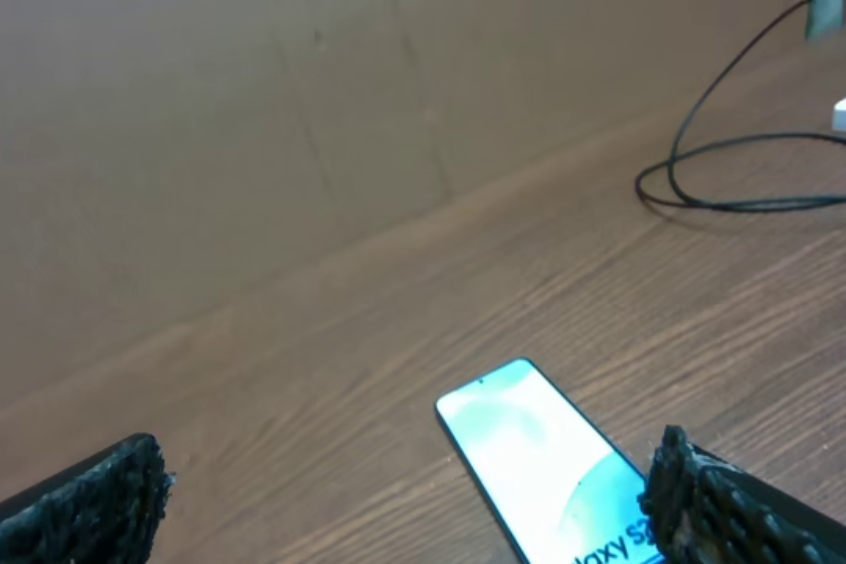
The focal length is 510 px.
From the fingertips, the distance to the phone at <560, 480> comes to 20.7 cm.
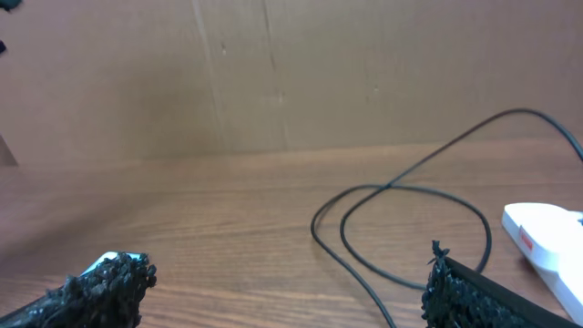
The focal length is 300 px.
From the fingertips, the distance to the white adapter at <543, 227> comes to 28.5 cm.
